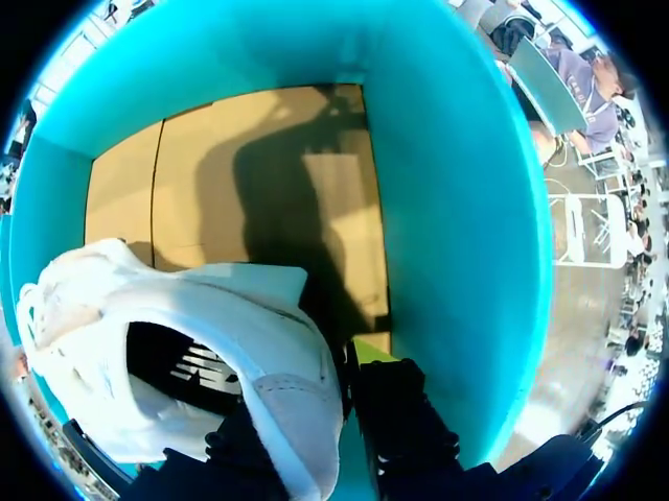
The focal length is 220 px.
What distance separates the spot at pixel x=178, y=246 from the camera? Along the camera's viewing axis, the spot at pixel x=178, y=246 is 15.6 cm out.
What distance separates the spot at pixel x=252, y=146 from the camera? Along the camera's viewing axis, the spot at pixel x=252, y=146 is 16.2 cm out.
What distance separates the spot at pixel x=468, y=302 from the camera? Along the camera's viewing axis, the spot at pixel x=468, y=302 is 7.9 cm out.
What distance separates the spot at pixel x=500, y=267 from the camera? Along the camera's viewing axis, the spot at pixel x=500, y=267 is 6.0 cm out.
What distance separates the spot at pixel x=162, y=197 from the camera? Along the camera's viewing axis, the spot at pixel x=162, y=197 is 15.4 cm out.
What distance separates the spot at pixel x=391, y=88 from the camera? Along the camera's viewing axis, the spot at pixel x=391, y=88 is 11.4 cm out.
